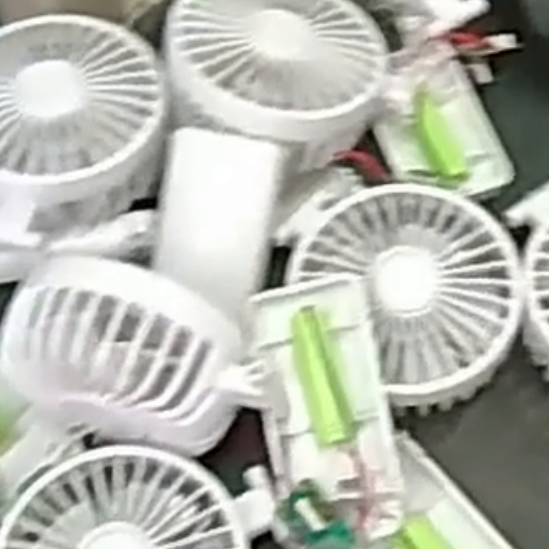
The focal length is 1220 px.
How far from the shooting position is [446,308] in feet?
1.502

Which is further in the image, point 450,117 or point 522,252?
point 450,117

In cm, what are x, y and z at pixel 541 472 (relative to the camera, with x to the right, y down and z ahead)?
(10.3, 7.6, 46.0)

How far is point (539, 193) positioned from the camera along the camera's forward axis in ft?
1.615

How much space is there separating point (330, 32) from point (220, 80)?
5.8cm

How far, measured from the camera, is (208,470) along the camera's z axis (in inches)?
17.18

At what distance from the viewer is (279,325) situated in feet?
1.467

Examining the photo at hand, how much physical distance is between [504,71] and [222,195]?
15.0cm

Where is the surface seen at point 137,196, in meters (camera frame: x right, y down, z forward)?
(-0.055, -0.031, 0.502)

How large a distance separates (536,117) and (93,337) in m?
0.229

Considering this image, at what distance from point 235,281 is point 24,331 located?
8.8 centimetres

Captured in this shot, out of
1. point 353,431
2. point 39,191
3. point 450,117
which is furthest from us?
point 450,117

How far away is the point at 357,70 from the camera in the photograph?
1.636 ft

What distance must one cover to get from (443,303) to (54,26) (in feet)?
0.650

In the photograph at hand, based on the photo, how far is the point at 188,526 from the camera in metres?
0.428

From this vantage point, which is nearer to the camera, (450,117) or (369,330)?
(369,330)

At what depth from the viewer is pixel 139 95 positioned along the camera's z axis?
495mm

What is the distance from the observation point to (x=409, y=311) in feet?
1.500

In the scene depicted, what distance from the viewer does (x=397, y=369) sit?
448 mm

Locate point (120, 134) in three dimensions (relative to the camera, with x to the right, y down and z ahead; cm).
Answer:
(-6.0, -5.5, 48.9)

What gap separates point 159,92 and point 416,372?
155 millimetres

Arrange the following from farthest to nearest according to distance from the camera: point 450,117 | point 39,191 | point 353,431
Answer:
point 450,117 → point 39,191 → point 353,431
